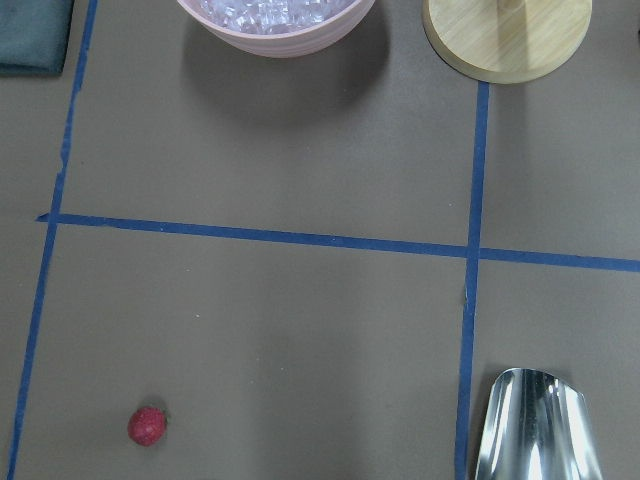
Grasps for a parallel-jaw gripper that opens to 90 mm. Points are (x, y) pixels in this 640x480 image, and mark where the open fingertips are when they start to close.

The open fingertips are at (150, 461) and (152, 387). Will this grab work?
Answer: Yes

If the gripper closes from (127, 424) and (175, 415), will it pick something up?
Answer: Yes

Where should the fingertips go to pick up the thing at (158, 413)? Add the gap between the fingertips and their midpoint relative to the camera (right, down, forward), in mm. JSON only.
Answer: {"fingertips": [[139, 395], [164, 451]], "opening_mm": 53, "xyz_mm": [-150, 163, 408]}

